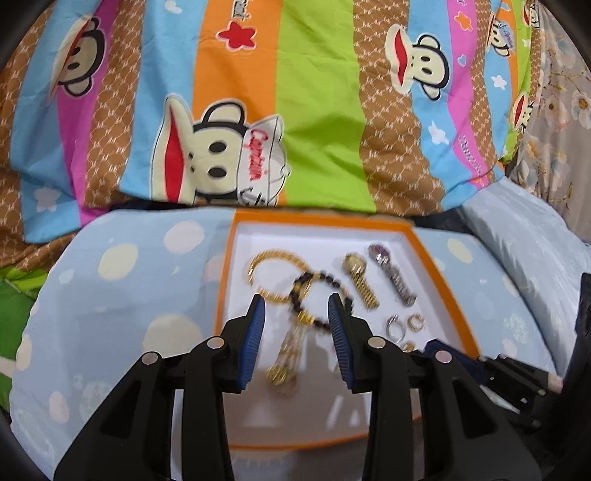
(1) Tell me the distance between the camera and the spot at 300,389.
1) 40 cm 2) 13 cm 3) 23 cm 4) 8 cm
Solution: 2) 13 cm
(2) Tell me the distance between the camera and the spot at 379,243.
1) 26 cm 2) 4 cm 3) 15 cm 4) 8 cm
Solution: 1) 26 cm
(3) Tell me the distance between the camera and the spot at 307,379.
1) 74 cm 2) 43 cm 3) 14 cm 4) 25 cm
Solution: 3) 14 cm
(4) Tell me the distance between the camera and the spot at 454,245.
1) 29 cm 2) 13 cm 3) 20 cm
Solution: 1) 29 cm
(5) Tell me the distance between the camera and the spot at 165,185.
1) 29 cm 2) 10 cm 3) 51 cm 4) 17 cm
Solution: 1) 29 cm
(6) Tell me the distance between the camera and the spot at 200,283.
1) 11 cm 2) 19 cm
Solution: 2) 19 cm
